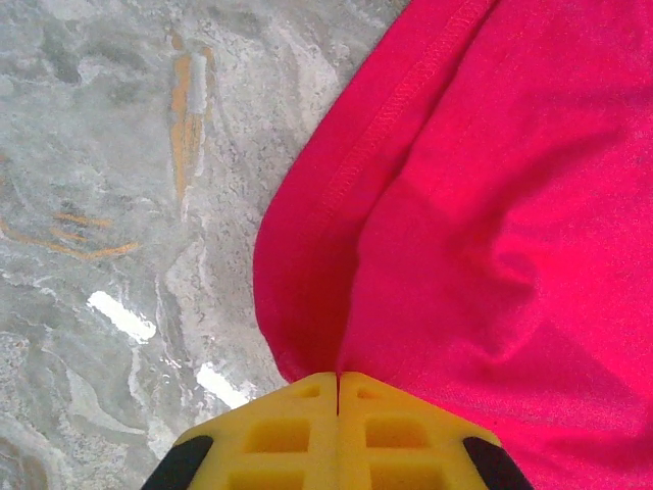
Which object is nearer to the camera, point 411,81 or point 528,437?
point 411,81

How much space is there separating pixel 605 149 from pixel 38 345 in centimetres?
22.5

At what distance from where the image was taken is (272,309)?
0.151 meters

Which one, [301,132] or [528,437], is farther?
[528,437]

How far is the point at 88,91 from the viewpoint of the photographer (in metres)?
0.131

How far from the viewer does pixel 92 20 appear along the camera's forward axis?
0.417ft

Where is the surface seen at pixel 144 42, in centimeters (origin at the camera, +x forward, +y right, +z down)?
(13.0, -6.2, -6.7)

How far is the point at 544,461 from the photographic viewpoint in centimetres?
17.4

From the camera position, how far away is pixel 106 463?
0.158 m

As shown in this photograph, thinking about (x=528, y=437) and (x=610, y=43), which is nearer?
(x=610, y=43)

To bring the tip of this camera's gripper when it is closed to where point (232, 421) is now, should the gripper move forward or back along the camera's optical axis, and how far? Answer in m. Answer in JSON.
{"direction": "back", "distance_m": 0.025}

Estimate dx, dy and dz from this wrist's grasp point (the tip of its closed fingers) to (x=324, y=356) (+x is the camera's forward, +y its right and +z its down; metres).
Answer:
(0.059, -0.004, 0.007)

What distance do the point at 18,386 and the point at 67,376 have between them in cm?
1.7

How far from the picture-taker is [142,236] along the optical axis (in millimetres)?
143

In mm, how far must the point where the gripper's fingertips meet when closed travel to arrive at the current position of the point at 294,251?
66

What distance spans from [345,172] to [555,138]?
0.271 ft

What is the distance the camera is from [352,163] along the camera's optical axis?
14.6cm

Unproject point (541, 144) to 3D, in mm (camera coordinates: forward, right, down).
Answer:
(152, 80, -39)

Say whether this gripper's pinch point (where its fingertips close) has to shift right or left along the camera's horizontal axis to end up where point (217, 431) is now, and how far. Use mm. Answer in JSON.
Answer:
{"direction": "left", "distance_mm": 20}

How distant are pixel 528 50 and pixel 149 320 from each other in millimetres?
173

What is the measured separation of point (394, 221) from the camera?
150mm

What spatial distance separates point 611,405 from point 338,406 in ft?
0.516

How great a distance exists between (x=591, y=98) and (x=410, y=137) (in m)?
0.072

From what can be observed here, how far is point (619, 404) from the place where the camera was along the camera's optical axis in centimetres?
17.0

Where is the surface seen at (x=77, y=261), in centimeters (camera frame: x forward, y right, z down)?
(14.1, -9.1, 0.6)
